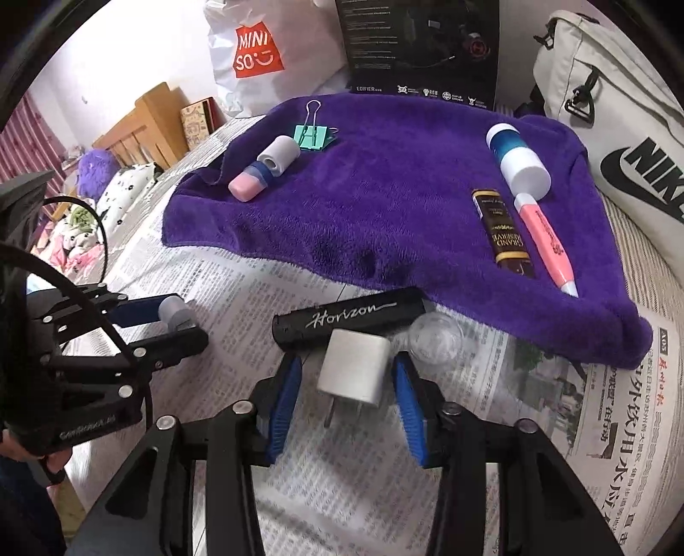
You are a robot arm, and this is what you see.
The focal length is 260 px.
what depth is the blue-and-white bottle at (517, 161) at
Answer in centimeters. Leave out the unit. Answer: 14.5
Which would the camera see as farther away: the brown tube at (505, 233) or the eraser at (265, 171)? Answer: eraser
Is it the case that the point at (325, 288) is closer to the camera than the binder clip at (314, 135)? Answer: yes
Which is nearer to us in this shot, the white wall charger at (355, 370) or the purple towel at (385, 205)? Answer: white wall charger
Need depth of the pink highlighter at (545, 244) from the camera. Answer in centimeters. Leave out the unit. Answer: 13.0
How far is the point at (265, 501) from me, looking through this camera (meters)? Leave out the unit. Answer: 0.094
